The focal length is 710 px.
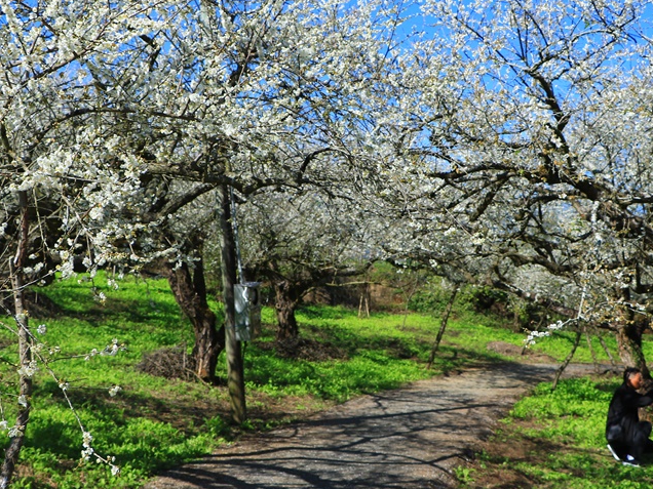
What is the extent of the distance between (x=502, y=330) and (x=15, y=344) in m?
22.1

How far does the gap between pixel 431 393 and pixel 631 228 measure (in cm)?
762

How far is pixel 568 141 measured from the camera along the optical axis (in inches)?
360

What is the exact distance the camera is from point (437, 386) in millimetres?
15376

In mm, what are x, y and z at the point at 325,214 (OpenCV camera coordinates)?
(-10, -639, 15217)

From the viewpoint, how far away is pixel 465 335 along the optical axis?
26.6 m

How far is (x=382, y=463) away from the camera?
8619mm

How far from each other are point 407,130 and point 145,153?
3132mm

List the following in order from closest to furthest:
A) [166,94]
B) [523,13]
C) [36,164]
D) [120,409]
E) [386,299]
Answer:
[36,164] → [166,94] → [523,13] → [120,409] → [386,299]

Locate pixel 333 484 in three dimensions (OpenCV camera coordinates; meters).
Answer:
(0.07, 2.61, 7.67)

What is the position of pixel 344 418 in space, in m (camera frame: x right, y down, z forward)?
(0.29, 2.78, 11.25)

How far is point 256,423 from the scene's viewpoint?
10277 mm

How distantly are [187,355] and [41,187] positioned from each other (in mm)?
7759

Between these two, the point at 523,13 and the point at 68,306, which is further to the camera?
the point at 68,306

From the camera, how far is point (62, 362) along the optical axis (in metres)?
11.7

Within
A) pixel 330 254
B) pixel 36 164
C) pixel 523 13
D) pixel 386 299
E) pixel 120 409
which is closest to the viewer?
pixel 36 164

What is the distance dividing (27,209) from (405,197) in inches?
165

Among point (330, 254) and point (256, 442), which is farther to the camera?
point (330, 254)

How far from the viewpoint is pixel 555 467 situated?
9.23 metres

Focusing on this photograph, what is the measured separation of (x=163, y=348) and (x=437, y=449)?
6039 mm

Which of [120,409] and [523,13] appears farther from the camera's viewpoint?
[120,409]

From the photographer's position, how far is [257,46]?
7.18 metres

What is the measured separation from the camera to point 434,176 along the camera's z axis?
315 inches
